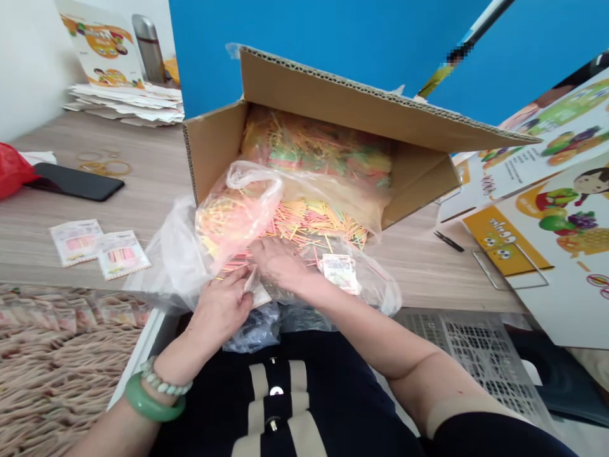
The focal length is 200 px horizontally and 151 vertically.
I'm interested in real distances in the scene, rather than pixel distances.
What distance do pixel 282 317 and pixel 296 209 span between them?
0.336 meters

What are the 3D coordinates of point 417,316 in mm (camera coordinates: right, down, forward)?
(554, 577, 1024)

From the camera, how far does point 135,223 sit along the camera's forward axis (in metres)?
0.355

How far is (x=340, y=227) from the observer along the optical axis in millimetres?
495

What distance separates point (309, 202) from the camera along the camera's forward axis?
481 millimetres

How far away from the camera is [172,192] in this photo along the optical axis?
42.5 centimetres

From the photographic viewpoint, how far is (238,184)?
309 millimetres

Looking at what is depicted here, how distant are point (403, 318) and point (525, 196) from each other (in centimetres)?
90.4

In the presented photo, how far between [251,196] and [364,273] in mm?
333

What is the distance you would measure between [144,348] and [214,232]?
1.031ft

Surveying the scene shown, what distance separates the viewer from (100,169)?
0.394 meters

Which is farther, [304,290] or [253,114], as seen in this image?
[253,114]

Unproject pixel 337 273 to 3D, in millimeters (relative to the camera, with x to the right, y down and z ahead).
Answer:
(69, 126, 428)

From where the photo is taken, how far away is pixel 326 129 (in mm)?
449

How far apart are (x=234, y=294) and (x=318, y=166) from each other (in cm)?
37.7

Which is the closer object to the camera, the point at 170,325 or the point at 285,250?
the point at 285,250

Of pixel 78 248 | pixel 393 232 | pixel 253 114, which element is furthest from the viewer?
pixel 393 232

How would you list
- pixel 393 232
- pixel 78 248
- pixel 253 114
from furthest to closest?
pixel 393 232 > pixel 253 114 > pixel 78 248

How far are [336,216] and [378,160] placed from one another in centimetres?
23.0

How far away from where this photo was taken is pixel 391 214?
471mm

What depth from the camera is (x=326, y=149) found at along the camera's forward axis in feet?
1.478

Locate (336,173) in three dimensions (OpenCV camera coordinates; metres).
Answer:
(0.074, -0.171, 0.473)
